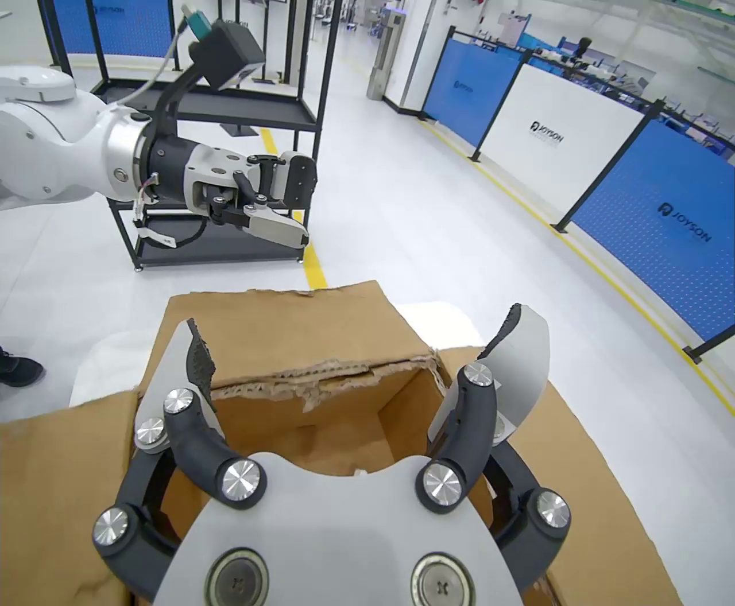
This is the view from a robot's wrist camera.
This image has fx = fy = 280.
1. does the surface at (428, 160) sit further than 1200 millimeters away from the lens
Yes.
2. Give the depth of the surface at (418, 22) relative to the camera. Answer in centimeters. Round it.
The depth is 312 centimeters.
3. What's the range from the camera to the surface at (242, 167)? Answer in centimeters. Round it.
Somewhere near 25 centimeters.
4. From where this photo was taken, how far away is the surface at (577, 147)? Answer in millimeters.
Roughly 2257 millimeters from the viewpoint.
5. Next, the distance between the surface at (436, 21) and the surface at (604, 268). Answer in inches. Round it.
132 inches or so.
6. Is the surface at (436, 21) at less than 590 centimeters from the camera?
Yes.
